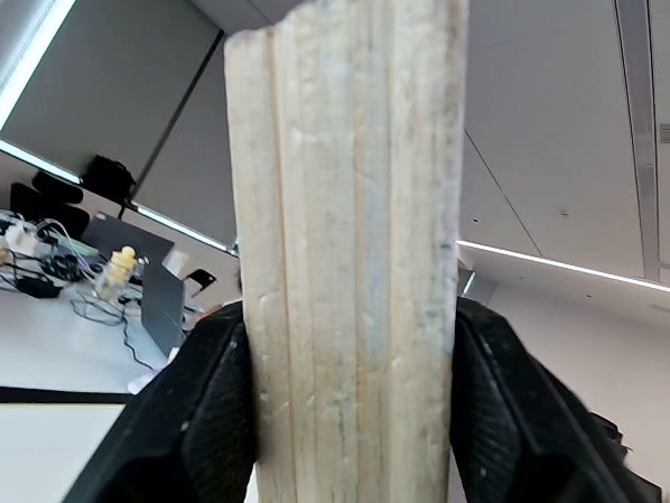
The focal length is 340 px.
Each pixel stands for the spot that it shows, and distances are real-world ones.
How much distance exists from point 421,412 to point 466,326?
0.77 inches

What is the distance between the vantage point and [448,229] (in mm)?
63

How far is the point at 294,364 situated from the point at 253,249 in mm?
25

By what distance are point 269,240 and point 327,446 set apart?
4.5 centimetres

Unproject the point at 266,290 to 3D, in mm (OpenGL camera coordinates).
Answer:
(-14, -8, -70)

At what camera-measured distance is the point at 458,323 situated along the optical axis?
7.1 cm

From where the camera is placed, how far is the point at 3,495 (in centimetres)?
34.7

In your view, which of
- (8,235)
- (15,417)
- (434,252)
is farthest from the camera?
(8,235)

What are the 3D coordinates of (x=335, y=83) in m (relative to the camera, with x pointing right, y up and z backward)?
(0.000, 0.031, -0.065)

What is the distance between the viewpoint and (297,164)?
67 mm

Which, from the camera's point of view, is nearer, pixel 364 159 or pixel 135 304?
pixel 364 159

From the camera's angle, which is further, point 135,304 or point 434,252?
point 135,304

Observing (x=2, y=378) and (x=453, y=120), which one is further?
(x=2, y=378)

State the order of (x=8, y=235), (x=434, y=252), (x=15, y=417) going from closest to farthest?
(x=434, y=252)
(x=15, y=417)
(x=8, y=235)

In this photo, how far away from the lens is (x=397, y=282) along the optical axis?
6.3cm

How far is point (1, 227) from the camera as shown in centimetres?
120.4

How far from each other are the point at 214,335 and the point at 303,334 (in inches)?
0.72

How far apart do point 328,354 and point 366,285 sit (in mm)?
16

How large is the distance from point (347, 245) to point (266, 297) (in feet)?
0.067

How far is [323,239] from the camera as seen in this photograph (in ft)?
0.217

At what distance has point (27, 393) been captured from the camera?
1.718ft

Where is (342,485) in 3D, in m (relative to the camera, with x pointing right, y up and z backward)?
(0.002, -0.050, -0.069)

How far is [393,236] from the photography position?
6.4cm
